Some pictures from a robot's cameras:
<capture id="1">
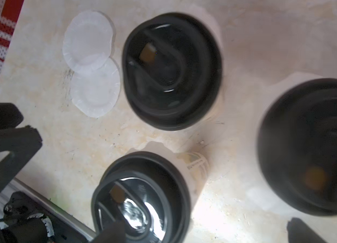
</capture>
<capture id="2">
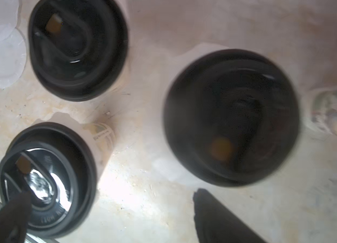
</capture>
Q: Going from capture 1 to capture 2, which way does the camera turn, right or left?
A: right
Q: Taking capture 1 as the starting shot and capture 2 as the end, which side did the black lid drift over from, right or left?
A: right
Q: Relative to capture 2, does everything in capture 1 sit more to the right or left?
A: right
